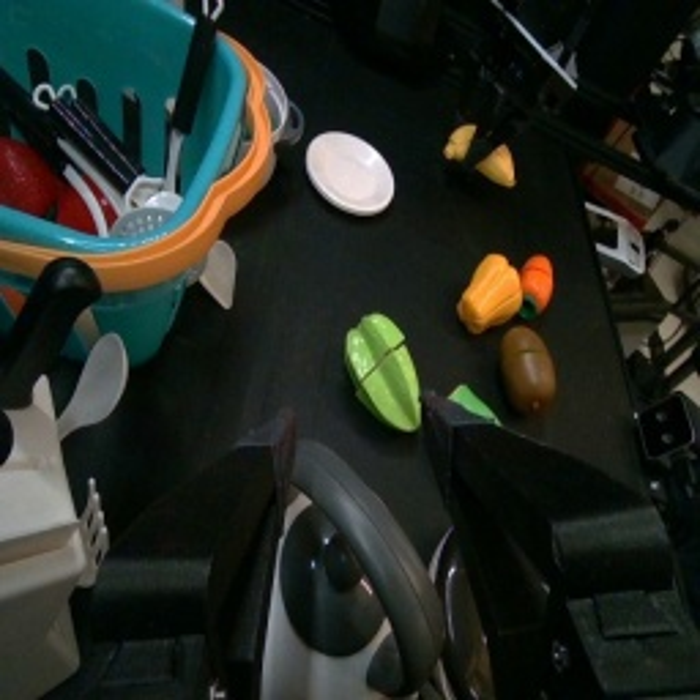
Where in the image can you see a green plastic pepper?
(381, 370)

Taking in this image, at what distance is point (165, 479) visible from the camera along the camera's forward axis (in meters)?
0.296

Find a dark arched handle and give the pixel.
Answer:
[381, 542]
